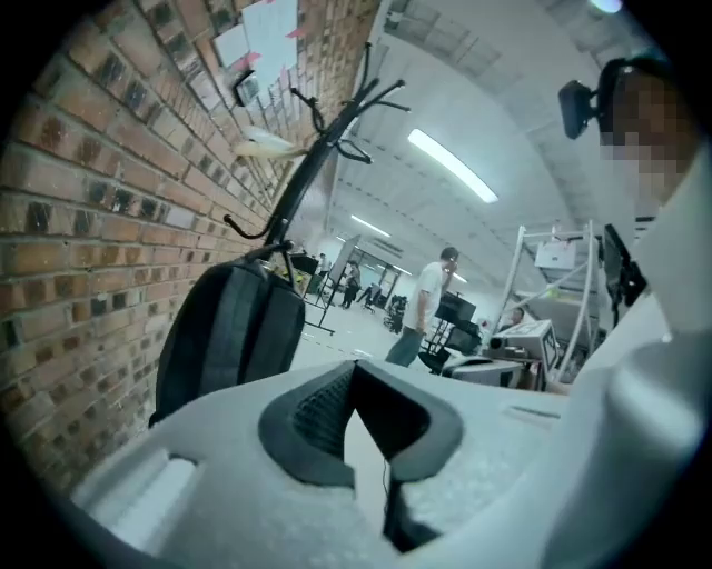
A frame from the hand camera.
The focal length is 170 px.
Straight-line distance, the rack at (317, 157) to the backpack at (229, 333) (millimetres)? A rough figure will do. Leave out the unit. 457
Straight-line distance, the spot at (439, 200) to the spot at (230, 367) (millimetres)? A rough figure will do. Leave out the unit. 3369
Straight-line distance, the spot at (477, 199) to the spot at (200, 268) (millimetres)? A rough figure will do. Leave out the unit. 3196
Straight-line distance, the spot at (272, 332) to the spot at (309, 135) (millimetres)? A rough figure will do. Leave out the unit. 1204
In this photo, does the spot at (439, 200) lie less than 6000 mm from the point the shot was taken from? yes
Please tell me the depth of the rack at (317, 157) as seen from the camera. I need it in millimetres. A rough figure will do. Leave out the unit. 375
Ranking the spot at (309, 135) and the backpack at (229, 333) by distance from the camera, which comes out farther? spot at (309, 135)
